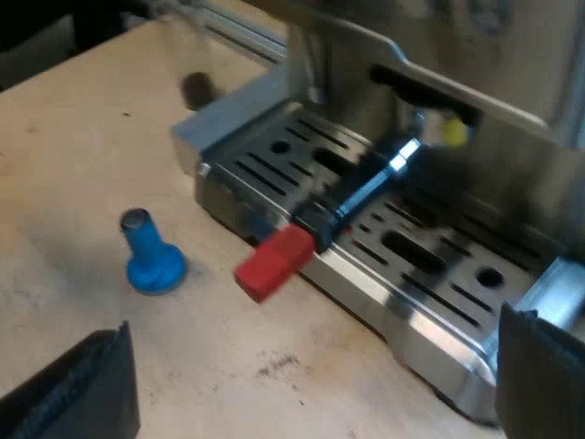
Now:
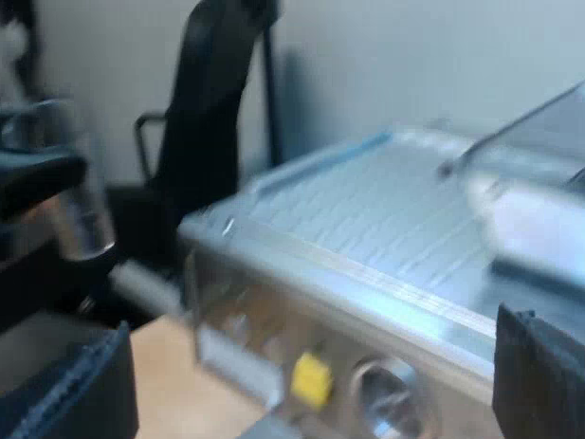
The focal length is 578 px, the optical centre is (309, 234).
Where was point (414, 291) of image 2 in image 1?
out of view
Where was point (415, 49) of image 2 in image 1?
out of view
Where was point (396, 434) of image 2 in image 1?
out of view
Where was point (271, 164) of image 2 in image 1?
out of view
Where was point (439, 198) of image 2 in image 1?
out of view
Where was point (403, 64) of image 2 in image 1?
out of view
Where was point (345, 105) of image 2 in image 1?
out of view
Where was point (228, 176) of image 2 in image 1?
out of view
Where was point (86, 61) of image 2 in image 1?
out of view
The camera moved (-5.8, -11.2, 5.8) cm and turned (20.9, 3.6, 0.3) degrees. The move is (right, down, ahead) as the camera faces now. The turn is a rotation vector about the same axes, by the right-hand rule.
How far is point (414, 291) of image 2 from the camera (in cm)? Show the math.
Same point in image 1: out of view, so can't triangulate
Depth ≈ 26.7 cm
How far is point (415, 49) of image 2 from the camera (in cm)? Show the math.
Same point in image 1: out of view, so can't triangulate
Depth ≈ 129.1 cm
